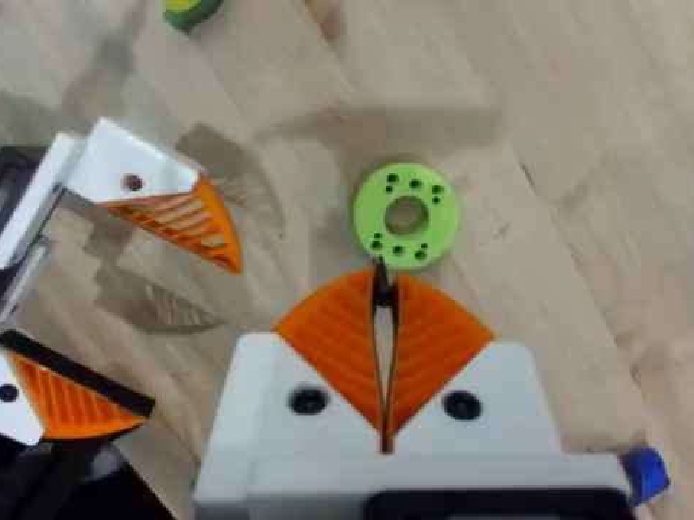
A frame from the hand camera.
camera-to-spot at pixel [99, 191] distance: 266 mm
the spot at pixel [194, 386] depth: 490 mm
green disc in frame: True
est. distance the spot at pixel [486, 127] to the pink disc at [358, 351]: Not found
